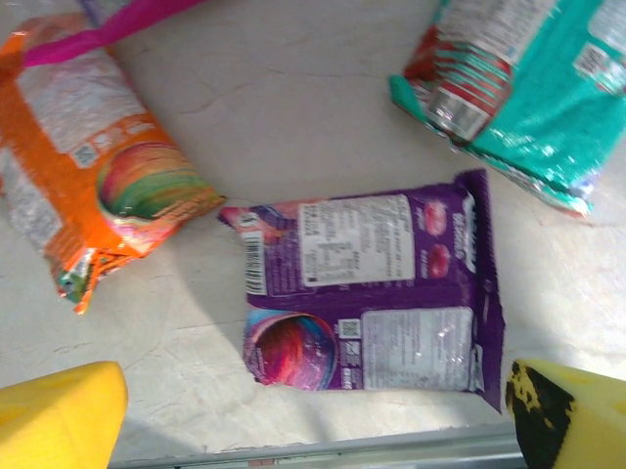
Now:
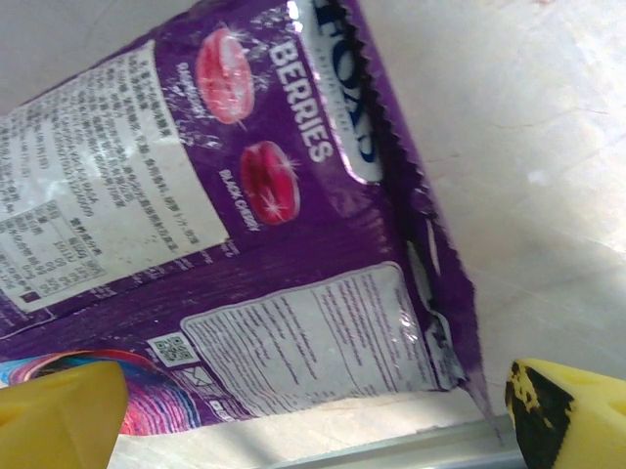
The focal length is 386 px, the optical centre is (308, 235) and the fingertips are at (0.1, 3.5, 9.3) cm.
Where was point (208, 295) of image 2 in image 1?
[385, 302]
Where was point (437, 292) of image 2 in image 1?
[480, 332]
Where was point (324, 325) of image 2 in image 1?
[430, 332]
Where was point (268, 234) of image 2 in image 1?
[428, 281]
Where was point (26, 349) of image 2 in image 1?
[290, 305]
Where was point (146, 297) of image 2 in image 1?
[359, 295]
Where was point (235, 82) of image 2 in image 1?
[439, 221]
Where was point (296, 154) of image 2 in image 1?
[451, 252]
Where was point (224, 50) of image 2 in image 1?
[437, 209]
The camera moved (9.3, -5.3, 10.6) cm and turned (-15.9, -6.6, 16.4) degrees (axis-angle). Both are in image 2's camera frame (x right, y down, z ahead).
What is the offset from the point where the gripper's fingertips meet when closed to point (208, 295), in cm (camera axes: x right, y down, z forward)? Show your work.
Same point in image 1: (385, 302)
Lens distortion: small
Corrected for the turn = (385, 302) rotated by (15.9, 6.6, -16.4) degrees = (433, 164)
Shift in x = 433 - 208 = 225 px
Pixels from centre = 433 - 308 = 125 px
Depth = (focal length * move right - pixels from centre * move ahead) / shift = (386 * 9.3 - 125 * 10.6) / 225 = (3589.8 - 1325) / 225 = 2264.8 / 225 = 10.1 cm
Right of the camera = (x - centre x) * depth / focal length = (208 - 308) * 10.1 / 386 = -2.6 cm
Down from the camera = (y - centre y) * depth / focal length = (295 - 235) * 10.1 / 386 = 1.6 cm
Offset = (right, down, depth) - fingertips = (-2.6, 1.6, 10.1) - (0.1, 3.5, 9.3) = (-2.7, -1.9, 0.8) cm
Between the fingers? no
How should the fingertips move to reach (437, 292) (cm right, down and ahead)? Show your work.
Same point in image 1: (480, 332)
Lens distortion: small
Corrected for the turn = (480, 332) rotated by (15.9, 6.6, -16.4) degrees = (540, 166)
Shift in y = 166 - 292 = -126 px
Pixels from centre = 166 - 235 = -69 px
Depth = (focal length * move down - pixels from centre * move ahead) / shift = (386 * (-5.3) - (-69) * 10.6) / (-126) = (-2045.8 - (-731.4)) / (-126) = -1314.4 / (-126) = 10.4 cm
Right of the camera = (x - centre x) * depth / focal length = (437 - 308) * 10.4 / 386 = 3.5 cm
Down from the camera = (y - centre y) * depth / focal length = (292 - 235) * 10.4 / 386 = 1.5 cm
Offset = (right, down, depth) - fingertips = (3.5, 1.5, 10.4) - (0.1, 3.5, 9.3) = (3.4, -2.0, 1.1) cm
Between the fingers? no
